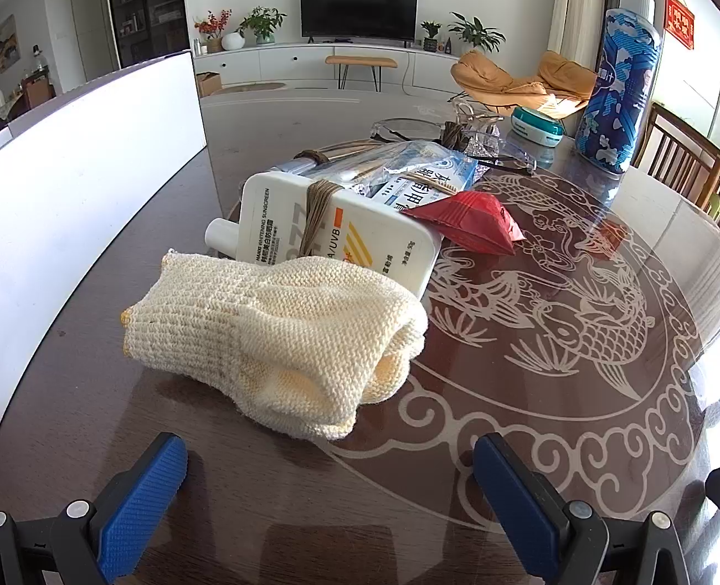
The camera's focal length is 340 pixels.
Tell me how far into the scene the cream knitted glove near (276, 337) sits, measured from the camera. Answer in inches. ~3.5 inches
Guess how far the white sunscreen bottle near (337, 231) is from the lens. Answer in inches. ~5.1 inches
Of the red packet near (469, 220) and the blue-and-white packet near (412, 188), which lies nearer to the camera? The red packet
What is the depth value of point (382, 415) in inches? ~4.7 inches
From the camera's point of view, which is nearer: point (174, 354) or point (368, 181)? Point (174, 354)
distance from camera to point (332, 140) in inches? ~11.5 inches
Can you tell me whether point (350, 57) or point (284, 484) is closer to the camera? Point (284, 484)
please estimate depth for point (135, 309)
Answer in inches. ~4.2 inches
